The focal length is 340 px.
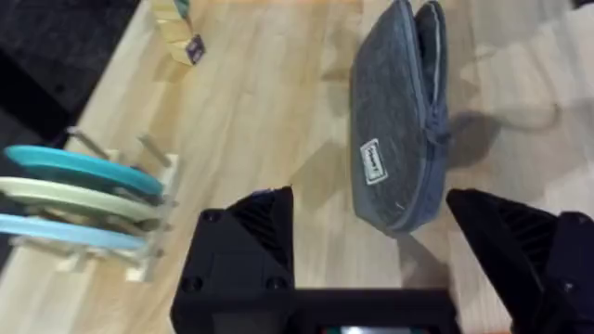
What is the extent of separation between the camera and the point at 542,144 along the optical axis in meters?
0.34

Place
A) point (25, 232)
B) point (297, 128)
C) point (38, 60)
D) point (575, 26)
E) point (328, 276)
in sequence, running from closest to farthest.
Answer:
point (25, 232) → point (328, 276) → point (297, 128) → point (575, 26) → point (38, 60)

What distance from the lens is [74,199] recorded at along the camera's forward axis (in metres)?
0.23

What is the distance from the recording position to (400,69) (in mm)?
287

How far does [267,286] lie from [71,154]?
0.656ft

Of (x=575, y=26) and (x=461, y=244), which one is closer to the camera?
(x=461, y=244)

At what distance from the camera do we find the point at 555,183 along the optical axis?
12.72 inches

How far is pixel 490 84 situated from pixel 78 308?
475 mm

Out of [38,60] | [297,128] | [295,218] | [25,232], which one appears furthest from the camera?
[38,60]

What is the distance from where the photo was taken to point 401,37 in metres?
0.30

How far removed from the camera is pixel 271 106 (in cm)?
38.6

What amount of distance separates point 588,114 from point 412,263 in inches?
10.05

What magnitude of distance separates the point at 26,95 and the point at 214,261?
4.626 ft

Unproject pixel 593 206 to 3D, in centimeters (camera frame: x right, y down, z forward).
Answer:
(27.6, 3.3, 31.1)

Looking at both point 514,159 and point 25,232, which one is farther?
point 514,159

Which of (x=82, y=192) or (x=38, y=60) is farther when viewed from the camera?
(x=38, y=60)

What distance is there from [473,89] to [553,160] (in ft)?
0.35

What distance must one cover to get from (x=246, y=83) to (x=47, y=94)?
1.20 metres

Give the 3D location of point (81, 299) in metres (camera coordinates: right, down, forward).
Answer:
(-0.192, 0.116, 0.304)

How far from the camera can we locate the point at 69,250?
0.995ft

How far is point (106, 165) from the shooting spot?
0.795 ft

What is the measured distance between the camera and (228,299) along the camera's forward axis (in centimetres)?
9.9

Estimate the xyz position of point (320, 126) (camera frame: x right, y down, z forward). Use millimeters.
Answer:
(29, -48, 369)
